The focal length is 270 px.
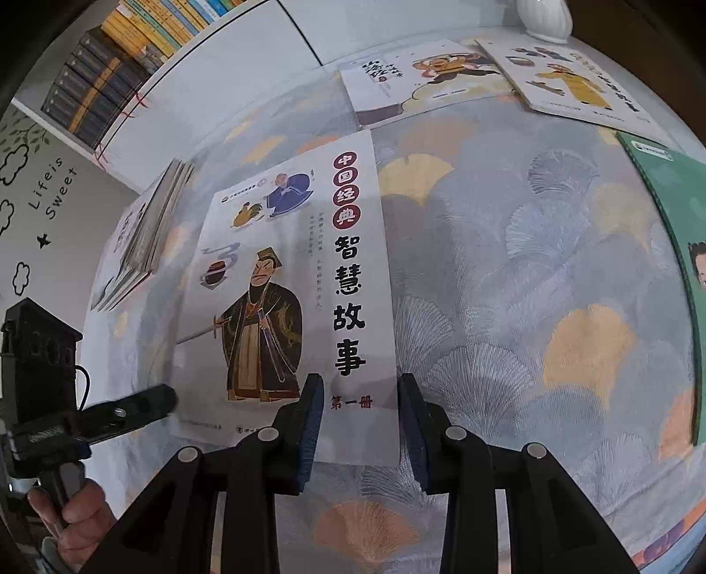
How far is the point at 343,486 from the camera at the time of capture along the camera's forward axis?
120 mm

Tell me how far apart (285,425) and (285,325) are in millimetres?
88

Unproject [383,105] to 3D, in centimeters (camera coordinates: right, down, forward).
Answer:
(2.7, -19.8, 20.8)

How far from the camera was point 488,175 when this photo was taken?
14.5 centimetres

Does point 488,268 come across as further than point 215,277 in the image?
No

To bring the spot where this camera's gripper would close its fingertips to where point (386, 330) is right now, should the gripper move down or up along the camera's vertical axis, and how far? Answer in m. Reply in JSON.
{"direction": "up", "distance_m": 0.026}

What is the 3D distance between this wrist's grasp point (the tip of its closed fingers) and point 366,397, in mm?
8

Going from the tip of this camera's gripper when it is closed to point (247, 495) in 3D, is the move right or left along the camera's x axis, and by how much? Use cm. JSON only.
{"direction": "left", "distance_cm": 2.8}

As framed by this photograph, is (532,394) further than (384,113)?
No

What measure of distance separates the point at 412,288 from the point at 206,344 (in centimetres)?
16.0

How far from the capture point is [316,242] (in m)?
0.177

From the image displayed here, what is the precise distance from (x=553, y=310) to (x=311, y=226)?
0.525 feet

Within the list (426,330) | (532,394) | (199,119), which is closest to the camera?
(532,394)

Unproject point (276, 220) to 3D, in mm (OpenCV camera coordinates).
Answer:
(-62, -71, 202)

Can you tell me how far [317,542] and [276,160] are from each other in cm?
32.0

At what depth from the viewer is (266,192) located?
0.224 metres

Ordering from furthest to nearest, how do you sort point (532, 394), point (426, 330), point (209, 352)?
point (209, 352)
point (426, 330)
point (532, 394)

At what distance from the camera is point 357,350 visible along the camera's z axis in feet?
0.464

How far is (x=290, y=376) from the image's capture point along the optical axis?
0.152 meters

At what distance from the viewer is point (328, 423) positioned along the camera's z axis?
0.439 ft

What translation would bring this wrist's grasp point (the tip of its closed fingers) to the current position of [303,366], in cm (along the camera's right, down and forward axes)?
(-3.0, -0.5, 2.1)

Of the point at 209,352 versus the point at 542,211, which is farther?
the point at 209,352

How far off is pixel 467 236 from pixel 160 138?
0.663 metres

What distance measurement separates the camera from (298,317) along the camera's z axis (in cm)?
16.3

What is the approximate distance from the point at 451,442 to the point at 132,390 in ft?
1.120

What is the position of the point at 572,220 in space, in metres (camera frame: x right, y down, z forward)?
(0.123, -0.051, 0.112)

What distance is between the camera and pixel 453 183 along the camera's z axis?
15.4 cm
